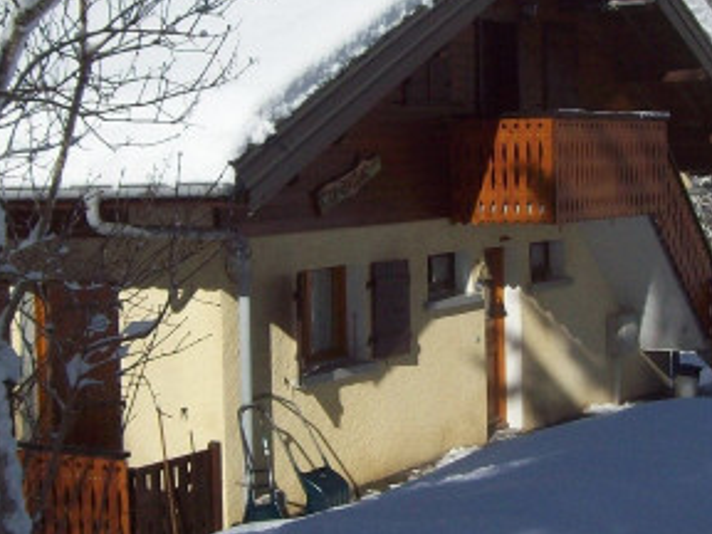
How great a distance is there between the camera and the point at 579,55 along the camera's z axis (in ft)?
53.7

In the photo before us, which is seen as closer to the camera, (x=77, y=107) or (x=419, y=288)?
(x=77, y=107)

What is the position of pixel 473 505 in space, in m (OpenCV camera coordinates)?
(0.71, 1.44, 8.04)

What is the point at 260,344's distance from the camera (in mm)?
11072

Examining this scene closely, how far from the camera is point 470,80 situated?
14466mm

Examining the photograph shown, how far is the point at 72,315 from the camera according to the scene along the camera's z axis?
10.7 m

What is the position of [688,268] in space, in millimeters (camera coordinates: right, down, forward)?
(4413, 24, 17214)

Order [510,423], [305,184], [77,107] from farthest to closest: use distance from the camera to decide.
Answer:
[510,423] > [305,184] > [77,107]

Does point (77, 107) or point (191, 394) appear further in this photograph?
point (191, 394)

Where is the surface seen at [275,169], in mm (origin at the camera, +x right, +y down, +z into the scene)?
(-600, -736, 9903)

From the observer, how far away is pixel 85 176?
9.95 metres

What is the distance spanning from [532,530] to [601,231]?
31.3 ft

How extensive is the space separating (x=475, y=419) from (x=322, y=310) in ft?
8.90

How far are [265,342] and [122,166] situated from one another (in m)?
2.18

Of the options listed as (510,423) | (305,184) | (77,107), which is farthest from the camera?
(510,423)

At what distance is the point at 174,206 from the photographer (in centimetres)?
1002

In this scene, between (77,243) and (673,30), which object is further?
(673,30)

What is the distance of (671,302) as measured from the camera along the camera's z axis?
1732cm

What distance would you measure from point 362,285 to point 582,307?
5026 millimetres

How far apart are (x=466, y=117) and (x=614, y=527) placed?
676 centimetres

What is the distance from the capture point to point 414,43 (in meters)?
11.2

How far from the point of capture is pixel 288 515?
10.7 metres

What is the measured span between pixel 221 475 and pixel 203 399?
62 cm
